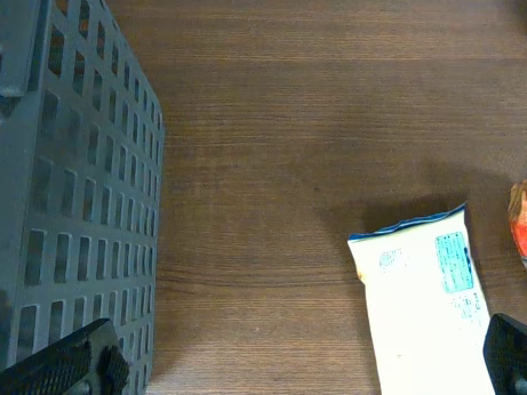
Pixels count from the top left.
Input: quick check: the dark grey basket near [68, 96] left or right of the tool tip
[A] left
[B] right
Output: [A] left
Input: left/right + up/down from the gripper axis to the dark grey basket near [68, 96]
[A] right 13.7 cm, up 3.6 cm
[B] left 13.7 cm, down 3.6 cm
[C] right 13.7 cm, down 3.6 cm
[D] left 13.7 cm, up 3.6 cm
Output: [D] left 13.7 cm, up 3.6 cm
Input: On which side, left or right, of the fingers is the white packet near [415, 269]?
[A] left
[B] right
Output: [B] right
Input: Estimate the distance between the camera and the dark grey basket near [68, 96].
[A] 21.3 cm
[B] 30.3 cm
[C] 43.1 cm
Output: [A] 21.3 cm
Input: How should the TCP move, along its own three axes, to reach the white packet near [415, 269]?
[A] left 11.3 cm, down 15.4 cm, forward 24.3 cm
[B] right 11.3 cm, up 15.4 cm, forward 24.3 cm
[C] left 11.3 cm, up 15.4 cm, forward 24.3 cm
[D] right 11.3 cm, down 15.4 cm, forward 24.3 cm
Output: [D] right 11.3 cm, down 15.4 cm, forward 24.3 cm
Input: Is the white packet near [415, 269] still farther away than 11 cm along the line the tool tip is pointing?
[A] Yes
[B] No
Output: [A] Yes
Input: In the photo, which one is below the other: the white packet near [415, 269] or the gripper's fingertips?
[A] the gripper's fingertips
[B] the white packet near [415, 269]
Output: [A] the gripper's fingertips
